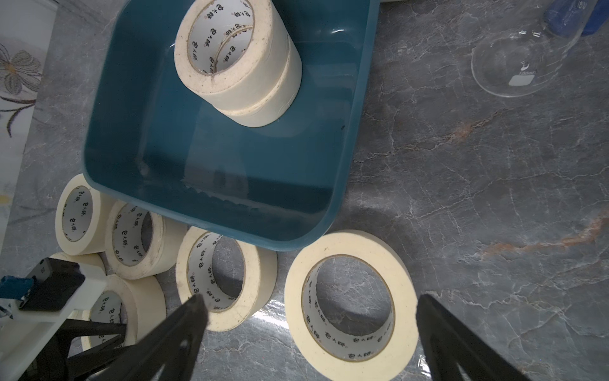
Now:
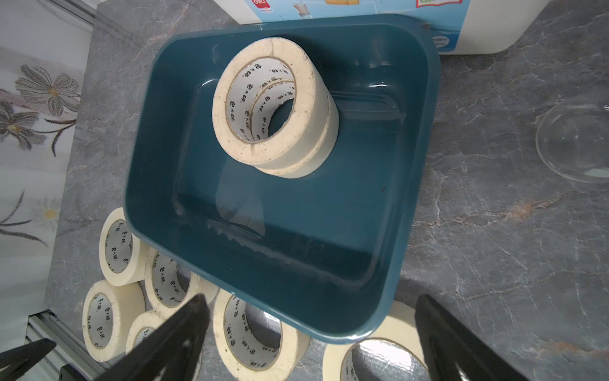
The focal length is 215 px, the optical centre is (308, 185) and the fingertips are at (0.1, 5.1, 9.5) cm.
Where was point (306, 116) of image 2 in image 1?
[263, 43]
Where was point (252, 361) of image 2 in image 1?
[216, 306]
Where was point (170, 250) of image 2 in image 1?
[135, 197]
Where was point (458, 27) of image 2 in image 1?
out of view
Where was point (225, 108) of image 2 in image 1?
[187, 46]
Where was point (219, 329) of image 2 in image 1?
[182, 277]
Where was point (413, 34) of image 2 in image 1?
out of view
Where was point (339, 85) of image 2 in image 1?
[302, 33]
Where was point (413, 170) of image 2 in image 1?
[357, 89]
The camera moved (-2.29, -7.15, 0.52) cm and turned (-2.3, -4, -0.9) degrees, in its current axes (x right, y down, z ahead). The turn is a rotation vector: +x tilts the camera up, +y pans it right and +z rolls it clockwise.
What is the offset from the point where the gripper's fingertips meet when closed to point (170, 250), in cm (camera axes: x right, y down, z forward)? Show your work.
In image 1: (135, 197)
Lens distortion: small
Corrected for the turn = (135, 197) rotated by (2.3, 4, 0.9) degrees = (159, 186)
Disparity in y = 186 − 250 = -64 px
Pixels from centre = 186 − 185 = 1 px
Depth = (focal length × move down − pixels from centre × move ahead) ÷ disparity = (215 × (-7.15) − 1 × 0.52) ÷ (-64) = (-1537.25 − 0.52) ÷ (-64) = -1537.77 ÷ (-64) = 24.0 cm
Right of the camera ≈ -15.5 cm
Down from the camera ≈ 6.8 cm
Offset = (right, down, depth) − fingertips = (-15.5, 6.8, 24.0) − (0.1, 5.1, 9.5) = (-15.6, 1.7, 14.5) cm
Would closing now pinch that exact spot? no
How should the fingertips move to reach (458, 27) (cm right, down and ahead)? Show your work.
In image 1: out of view, so can't triangulate
Estimated depth ≈ 16.8 cm
Right of the camera ≈ 11.7 cm
Down from the camera ≈ -11.6 cm
Offset = (right, down, depth) − fingertips = (11.7, -11.6, 16.8) − (0.1, 5.1, 9.5) = (11.6, -16.7, 7.3) cm
Would closing now pinch that exact spot? no
